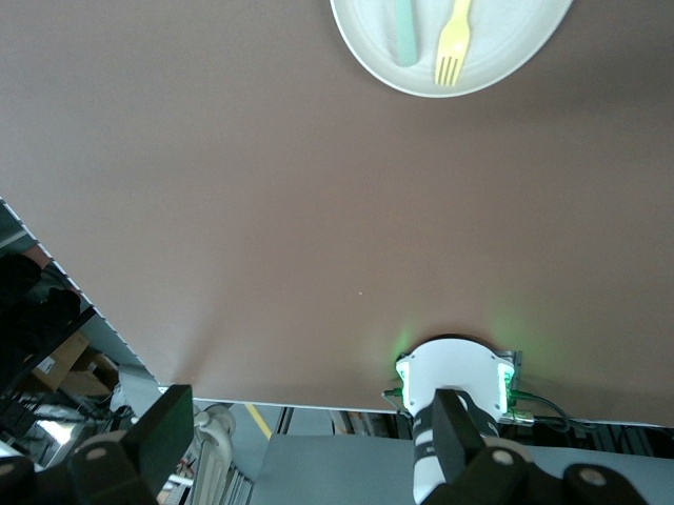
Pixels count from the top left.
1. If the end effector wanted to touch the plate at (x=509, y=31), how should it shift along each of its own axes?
right by 6.3 in, up by 9.6 in, forward by 8.5 in
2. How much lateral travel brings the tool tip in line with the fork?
right by 4.5 in
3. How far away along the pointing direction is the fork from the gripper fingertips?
8.8 in
